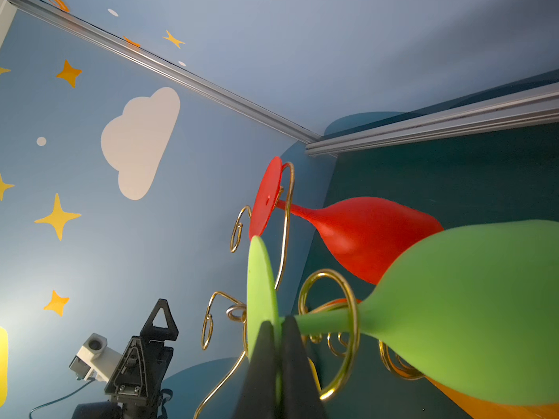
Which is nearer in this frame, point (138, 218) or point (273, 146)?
point (138, 218)

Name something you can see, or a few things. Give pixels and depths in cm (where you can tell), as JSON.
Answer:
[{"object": "green glass", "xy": [260, 283]}, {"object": "gold curl", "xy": [354, 334], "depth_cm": 10.2}]

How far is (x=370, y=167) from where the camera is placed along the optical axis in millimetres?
681

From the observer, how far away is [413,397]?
0.436 metres

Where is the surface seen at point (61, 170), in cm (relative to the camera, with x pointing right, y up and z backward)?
(-58.2, 9.8, -68.3)

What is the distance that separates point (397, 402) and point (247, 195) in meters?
0.591

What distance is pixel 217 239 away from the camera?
2.751 ft

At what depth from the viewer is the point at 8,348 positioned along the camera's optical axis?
0.700 m

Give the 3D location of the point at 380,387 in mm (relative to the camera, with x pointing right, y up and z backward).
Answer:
(174, -284, -494)

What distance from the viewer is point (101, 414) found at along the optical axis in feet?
1.460

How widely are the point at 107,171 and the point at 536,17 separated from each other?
87.4 centimetres

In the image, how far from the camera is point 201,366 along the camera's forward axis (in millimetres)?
869

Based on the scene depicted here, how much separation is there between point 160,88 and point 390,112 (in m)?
0.619

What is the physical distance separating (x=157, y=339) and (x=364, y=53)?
0.573 meters

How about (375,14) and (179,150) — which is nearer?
(375,14)

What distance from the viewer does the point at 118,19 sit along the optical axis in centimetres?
56.5

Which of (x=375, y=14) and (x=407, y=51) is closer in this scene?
(x=375, y=14)

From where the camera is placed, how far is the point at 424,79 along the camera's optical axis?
1.391 ft
